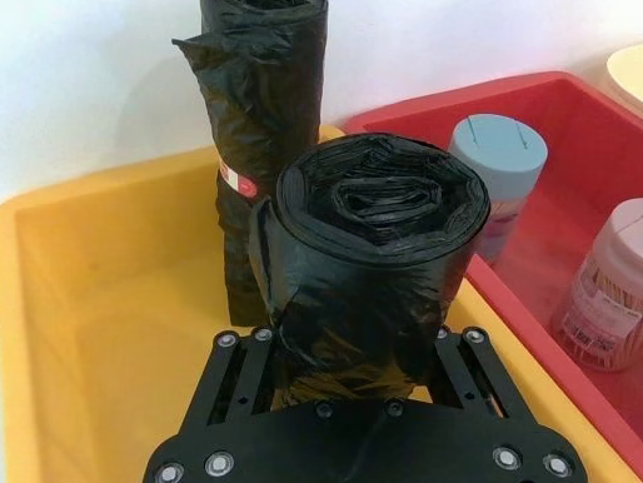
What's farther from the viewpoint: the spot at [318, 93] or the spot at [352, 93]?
Measured from the camera, the farther of the spot at [318, 93] and the spot at [352, 93] is the spot at [352, 93].

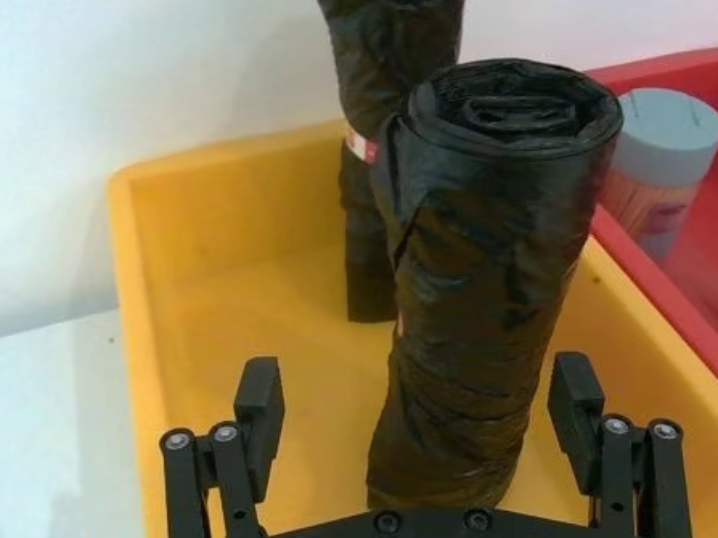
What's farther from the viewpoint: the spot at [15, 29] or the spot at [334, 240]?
Measured from the camera, the farther of the spot at [15, 29] and the spot at [334, 240] is the spot at [334, 240].

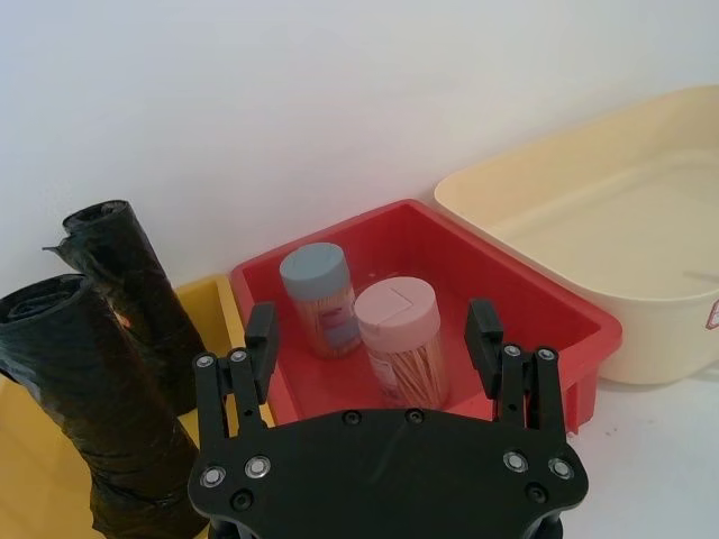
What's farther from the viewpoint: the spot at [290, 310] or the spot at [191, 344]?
Measured from the camera, the farther of the spot at [290, 310] and the spot at [191, 344] is the spot at [290, 310].

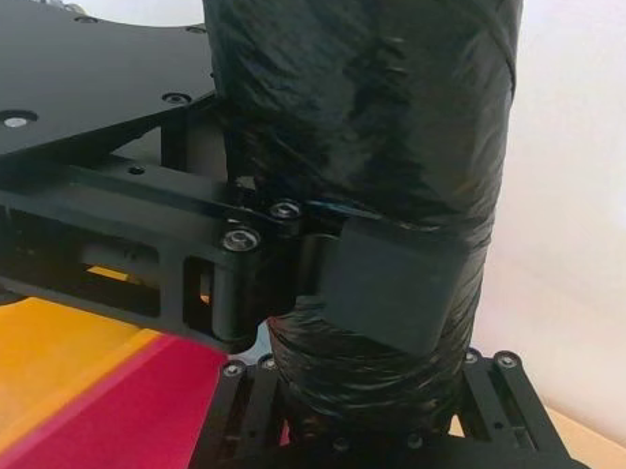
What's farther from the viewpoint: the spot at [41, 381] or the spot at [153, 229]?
Measured from the camera, the farther of the spot at [41, 381] and the spot at [153, 229] is the spot at [41, 381].

